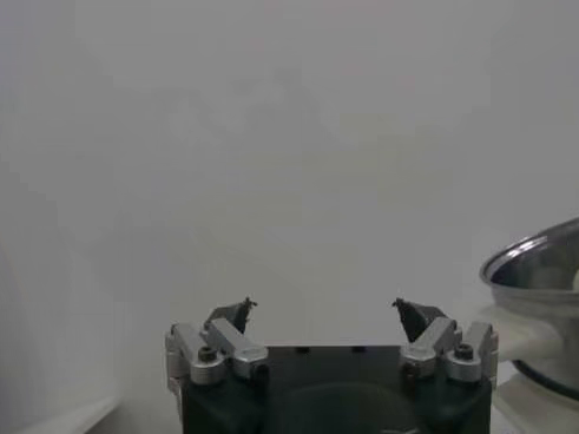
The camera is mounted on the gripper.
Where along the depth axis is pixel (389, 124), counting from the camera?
~0.642 m
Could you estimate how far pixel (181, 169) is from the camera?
~0.664 m
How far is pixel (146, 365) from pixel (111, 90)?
~0.473 m
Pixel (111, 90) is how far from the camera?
~0.670 m
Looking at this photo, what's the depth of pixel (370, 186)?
~0.645 m
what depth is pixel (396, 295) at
~0.645 m
